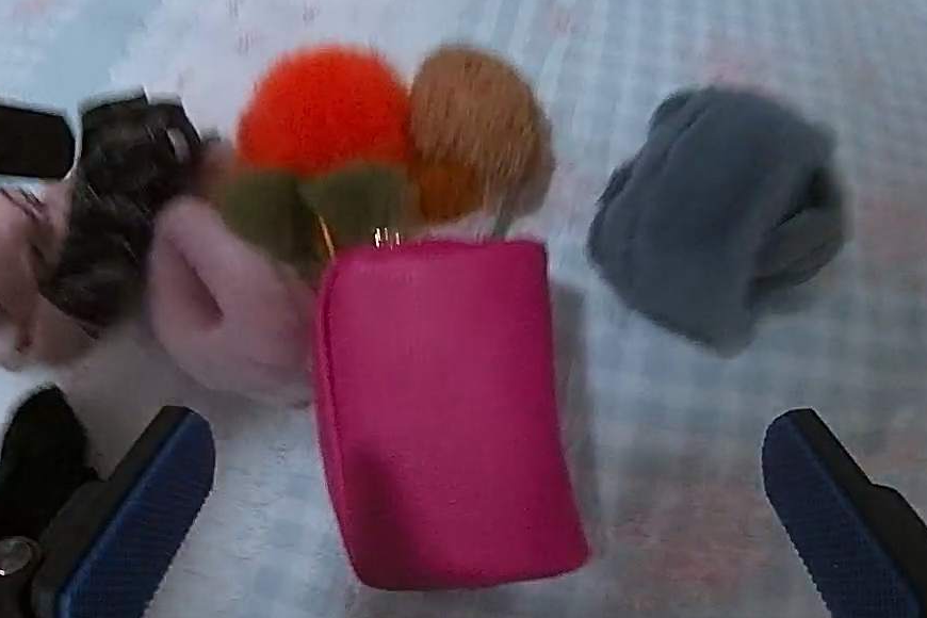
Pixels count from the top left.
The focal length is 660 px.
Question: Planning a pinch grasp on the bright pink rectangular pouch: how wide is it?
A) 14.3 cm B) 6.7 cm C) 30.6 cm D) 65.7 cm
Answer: B

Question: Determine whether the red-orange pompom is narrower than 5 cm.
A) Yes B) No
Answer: B

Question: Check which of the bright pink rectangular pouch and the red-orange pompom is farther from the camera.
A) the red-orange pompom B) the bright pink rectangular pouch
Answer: A

